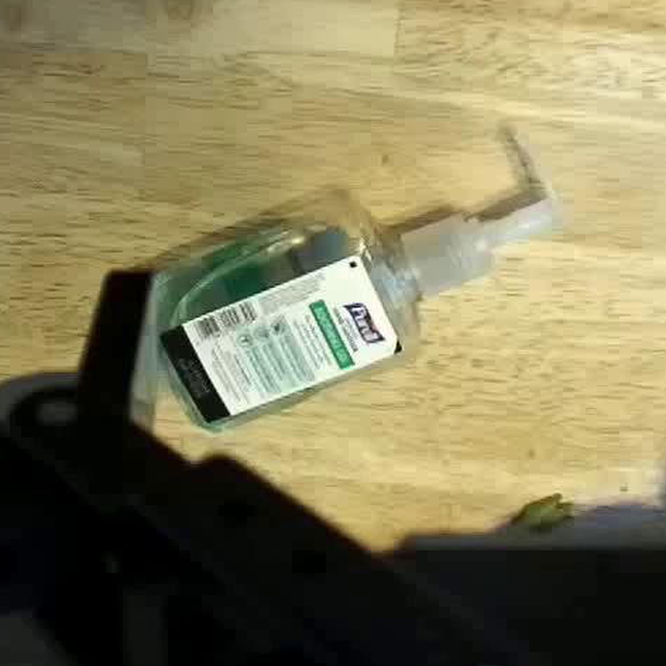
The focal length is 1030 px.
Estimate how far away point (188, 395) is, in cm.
42.7
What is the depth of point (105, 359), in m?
0.129
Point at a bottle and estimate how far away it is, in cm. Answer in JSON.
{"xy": [282, 309], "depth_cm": 41.4}
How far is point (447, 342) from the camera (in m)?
0.453
